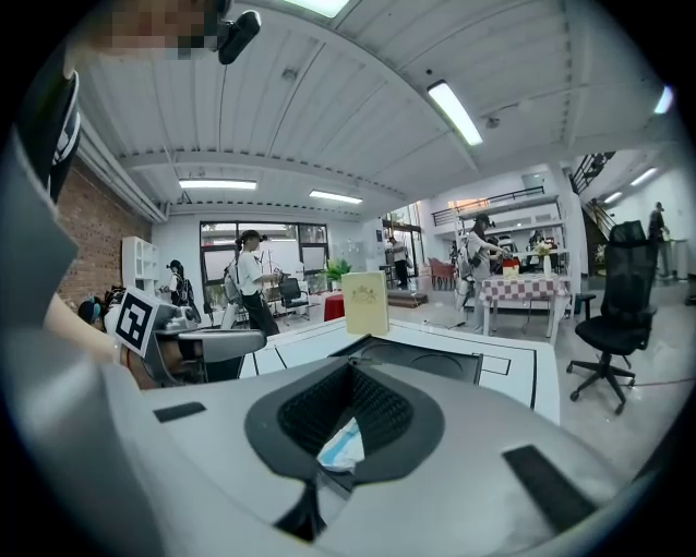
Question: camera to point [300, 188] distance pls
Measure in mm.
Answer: 3257

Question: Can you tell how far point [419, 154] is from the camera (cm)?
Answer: 230.5

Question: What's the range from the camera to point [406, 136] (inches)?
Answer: 75.1

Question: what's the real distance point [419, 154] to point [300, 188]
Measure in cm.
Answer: 248.8

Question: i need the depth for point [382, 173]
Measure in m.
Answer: 2.985

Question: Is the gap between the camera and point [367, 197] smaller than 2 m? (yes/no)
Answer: no

